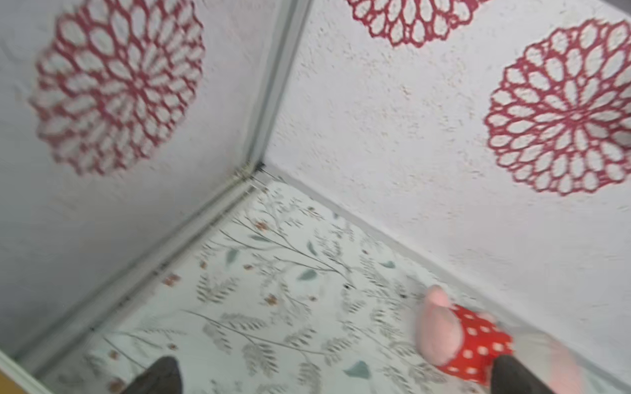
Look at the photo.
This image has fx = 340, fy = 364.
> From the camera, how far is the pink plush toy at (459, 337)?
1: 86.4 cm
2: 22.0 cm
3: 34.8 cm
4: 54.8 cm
3: 34.8 cm
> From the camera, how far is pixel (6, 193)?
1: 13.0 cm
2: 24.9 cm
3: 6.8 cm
2: 24.9 cm
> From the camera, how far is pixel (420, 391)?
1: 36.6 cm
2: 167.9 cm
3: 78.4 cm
1: 36.6 cm
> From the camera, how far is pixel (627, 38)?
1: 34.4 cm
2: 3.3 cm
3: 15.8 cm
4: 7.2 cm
1: 34.4 cm
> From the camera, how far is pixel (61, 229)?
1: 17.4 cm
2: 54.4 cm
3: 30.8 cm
3: 30.8 cm
